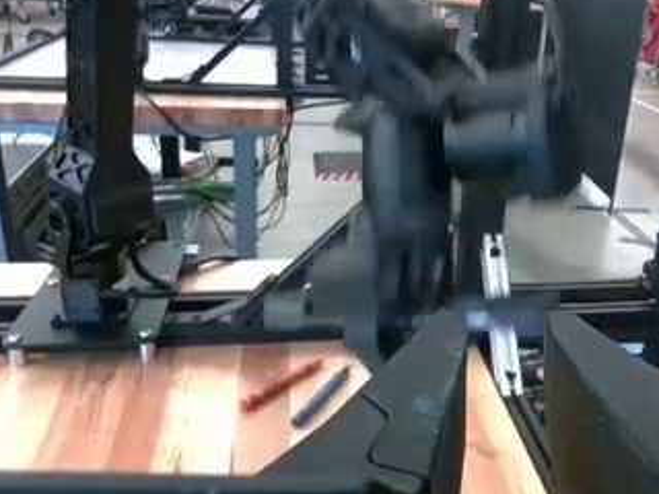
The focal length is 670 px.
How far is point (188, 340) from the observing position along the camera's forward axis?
2.177 feet

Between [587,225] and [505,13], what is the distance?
2.747 metres

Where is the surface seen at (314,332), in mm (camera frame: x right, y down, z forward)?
(-12, 84, 673)

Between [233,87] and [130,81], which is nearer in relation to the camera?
[130,81]

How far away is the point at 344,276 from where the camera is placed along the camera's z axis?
374mm

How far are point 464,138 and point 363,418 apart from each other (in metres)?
0.315

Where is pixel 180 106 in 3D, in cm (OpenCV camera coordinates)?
(-33.9, -33.1, 163.2)

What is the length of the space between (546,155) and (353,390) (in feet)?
1.066

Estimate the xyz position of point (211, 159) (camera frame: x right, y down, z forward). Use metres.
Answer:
(-0.510, -0.393, 3.105)

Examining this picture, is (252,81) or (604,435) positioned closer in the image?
(604,435)

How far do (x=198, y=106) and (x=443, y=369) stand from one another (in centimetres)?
162.3

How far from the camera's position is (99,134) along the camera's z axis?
57.8 centimetres

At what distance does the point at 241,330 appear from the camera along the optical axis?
0.665m

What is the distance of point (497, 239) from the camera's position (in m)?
0.633

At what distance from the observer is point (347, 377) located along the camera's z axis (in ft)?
2.023

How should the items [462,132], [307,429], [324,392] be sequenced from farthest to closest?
[324,392] → [307,429] → [462,132]

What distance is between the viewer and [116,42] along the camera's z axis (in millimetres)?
553

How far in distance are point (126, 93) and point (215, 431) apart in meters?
0.283

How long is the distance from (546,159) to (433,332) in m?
0.277

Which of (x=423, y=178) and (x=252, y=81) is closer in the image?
(x=423, y=178)

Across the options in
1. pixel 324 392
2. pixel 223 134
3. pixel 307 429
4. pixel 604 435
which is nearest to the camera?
pixel 604 435

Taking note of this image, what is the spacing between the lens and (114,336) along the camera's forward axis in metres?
0.646

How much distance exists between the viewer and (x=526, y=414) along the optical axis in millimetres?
557
